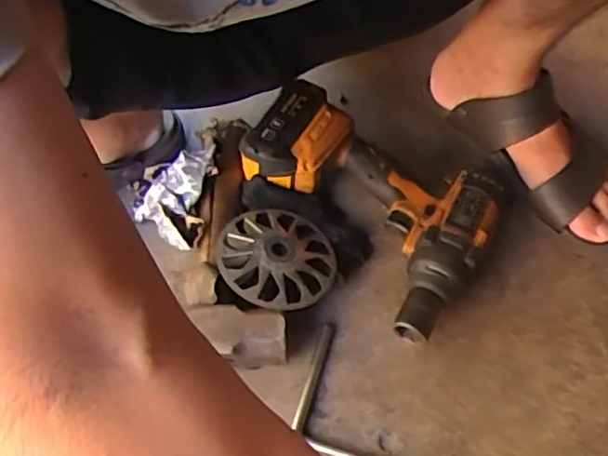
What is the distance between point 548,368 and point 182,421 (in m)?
0.43

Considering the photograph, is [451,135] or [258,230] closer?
[258,230]

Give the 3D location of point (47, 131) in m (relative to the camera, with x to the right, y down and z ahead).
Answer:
(-0.073, -0.027, 0.177)

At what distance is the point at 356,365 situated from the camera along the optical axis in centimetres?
53.9

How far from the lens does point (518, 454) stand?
1.624 feet

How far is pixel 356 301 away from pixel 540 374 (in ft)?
0.55

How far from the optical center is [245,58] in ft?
1.66

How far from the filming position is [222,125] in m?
0.65

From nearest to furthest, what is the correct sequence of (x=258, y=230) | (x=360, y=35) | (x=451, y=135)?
1. (x=360, y=35)
2. (x=258, y=230)
3. (x=451, y=135)

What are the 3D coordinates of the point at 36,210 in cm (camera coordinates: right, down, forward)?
(-7.4, -0.5, 17.3)

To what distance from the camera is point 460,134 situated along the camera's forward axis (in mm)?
653

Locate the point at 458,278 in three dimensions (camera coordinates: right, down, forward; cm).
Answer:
(13.0, 4.3, 52.5)

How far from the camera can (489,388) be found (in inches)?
20.70

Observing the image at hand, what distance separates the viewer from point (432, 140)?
664mm

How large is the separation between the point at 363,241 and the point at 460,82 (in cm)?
18.4

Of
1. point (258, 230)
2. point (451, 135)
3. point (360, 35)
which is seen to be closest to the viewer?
point (360, 35)

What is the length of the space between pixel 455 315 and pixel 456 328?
1.2 centimetres

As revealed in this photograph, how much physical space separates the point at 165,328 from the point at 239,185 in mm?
415

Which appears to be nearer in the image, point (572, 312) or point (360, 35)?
point (360, 35)

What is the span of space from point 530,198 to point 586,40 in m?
0.29

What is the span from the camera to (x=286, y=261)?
540mm

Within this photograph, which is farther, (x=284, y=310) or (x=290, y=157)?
(x=290, y=157)

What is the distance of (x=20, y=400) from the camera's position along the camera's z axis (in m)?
0.17
